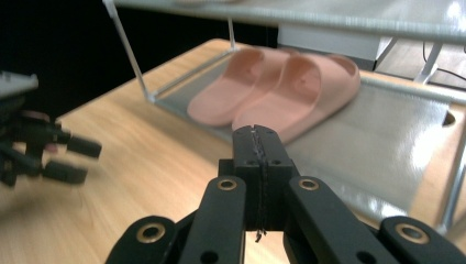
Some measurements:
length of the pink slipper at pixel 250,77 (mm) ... 171
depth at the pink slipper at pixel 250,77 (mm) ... 428
